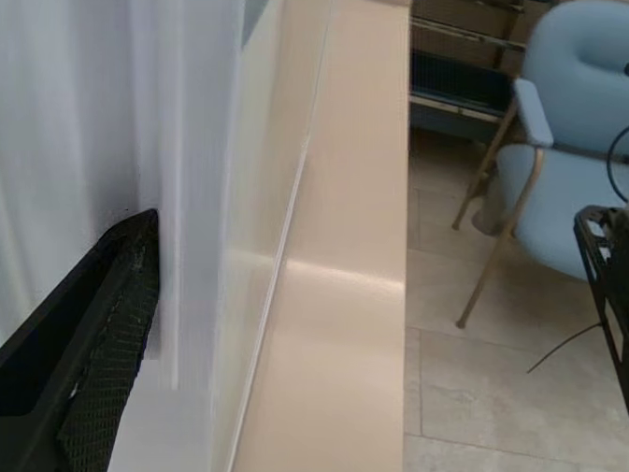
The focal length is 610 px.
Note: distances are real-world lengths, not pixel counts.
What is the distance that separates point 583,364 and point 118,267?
6.029 ft

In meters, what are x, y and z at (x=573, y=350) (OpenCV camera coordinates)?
(0.762, 0.337, 1.747)

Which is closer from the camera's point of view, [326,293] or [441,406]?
[326,293]

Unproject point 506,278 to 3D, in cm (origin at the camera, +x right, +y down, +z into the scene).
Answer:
(60.7, 13.2, 190.2)

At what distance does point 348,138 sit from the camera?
593 millimetres

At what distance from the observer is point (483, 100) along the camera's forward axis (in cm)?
211.7

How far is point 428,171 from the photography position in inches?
87.84

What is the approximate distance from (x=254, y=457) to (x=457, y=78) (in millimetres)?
2053

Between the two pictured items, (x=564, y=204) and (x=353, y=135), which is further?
(x=564, y=204)

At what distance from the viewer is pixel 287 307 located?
1.347 feet

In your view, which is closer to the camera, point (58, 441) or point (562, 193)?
point (58, 441)

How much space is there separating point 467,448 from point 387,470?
118.7 cm

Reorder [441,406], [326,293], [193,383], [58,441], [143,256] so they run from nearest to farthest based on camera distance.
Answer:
[58,441] → [143,256] → [193,383] → [326,293] → [441,406]

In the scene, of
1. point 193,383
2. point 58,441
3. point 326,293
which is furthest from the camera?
point 326,293

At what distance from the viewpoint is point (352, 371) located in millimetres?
379

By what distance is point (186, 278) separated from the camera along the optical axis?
4.79 inches

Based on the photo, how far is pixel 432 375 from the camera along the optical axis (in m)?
1.55

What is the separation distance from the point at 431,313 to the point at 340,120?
117.5cm

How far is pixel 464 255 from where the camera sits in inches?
76.02

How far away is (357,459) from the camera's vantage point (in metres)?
0.33

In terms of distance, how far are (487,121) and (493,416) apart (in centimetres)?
105.5

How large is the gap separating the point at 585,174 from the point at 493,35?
2.409 feet

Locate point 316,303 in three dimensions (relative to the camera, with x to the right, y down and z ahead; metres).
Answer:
(0.001, 0.046, 0.418)
